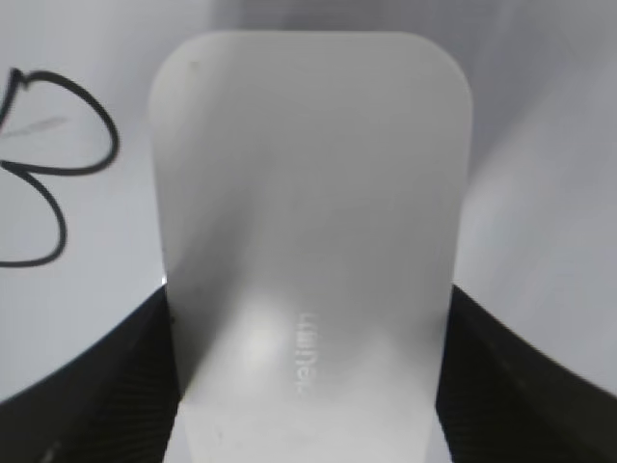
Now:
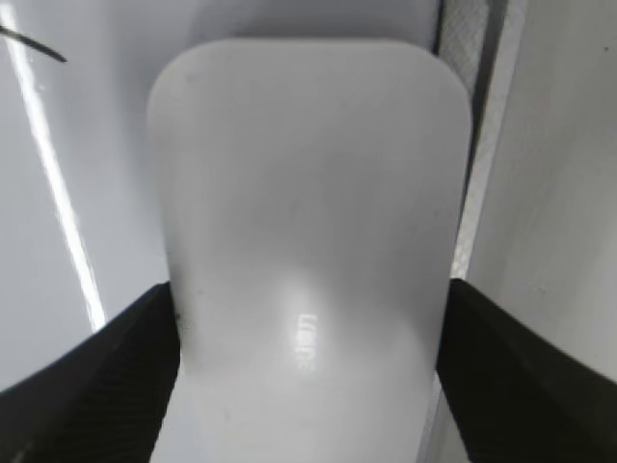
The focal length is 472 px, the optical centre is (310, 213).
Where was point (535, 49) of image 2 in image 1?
out of view
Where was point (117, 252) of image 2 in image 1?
[563, 294]
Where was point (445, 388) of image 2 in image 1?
on the gripper
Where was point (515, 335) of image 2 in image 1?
on the gripper
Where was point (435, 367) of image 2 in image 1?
on the gripper
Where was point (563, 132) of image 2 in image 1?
out of view
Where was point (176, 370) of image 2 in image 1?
on the gripper
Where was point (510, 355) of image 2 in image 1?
on the gripper
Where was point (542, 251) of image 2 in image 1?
out of view
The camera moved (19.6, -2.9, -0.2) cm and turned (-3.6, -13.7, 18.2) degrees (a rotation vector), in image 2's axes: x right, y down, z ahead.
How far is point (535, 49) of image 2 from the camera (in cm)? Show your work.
Same point in image 1: out of view, so can't triangulate
Depth ≈ 11.8 cm
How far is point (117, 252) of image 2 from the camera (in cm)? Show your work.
Same point in image 1: (563, 294)
Lens distortion: small
Corrected for the turn = (563, 294) rotated by (3.6, 13.7, -18.2) degrees = (741, 158)
Shift in x = 741 - 117 = 624 px
Pixels from centre = 741 - 310 = 431 px
Depth = (focal length * move right - pixels from centre * move ahead) / shift = (472 * 19.6 - 431 * (-0.2)) / 624 = (9251.2 - (-86.2)) / 624 = 9337.4 / 624 = 15.0 cm
